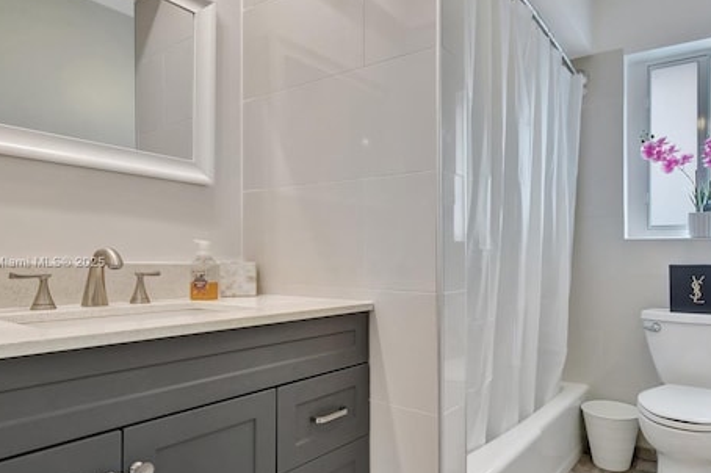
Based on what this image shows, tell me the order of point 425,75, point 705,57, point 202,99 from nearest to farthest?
point 425,75 → point 202,99 → point 705,57

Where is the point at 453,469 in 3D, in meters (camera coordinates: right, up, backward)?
(0.25, -0.59, -1.19)

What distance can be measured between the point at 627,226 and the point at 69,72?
7.86ft

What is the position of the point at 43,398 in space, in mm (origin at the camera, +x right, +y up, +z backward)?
(-461, -244, -764)

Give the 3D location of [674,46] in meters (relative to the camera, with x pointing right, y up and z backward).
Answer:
(1.56, 0.93, -2.28)

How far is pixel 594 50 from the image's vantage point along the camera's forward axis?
250 cm

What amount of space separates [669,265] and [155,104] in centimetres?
224

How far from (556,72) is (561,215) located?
0.67 m

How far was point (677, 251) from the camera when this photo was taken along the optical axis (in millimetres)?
2184

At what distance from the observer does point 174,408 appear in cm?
91

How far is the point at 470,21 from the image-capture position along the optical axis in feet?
5.23

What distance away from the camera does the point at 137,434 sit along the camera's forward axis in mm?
857

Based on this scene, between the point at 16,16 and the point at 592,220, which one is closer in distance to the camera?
the point at 16,16

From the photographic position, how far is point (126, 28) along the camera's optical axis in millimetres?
1443

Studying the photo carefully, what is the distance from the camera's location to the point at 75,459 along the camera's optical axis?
79 centimetres

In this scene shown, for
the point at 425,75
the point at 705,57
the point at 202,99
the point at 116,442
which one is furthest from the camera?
the point at 705,57

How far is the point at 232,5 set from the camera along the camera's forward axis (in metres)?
1.69

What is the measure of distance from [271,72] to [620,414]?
210 centimetres

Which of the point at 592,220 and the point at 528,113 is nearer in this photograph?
the point at 528,113

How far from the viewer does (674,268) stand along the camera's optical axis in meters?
2.08

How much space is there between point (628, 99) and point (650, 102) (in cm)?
11

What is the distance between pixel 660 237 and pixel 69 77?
8.00ft
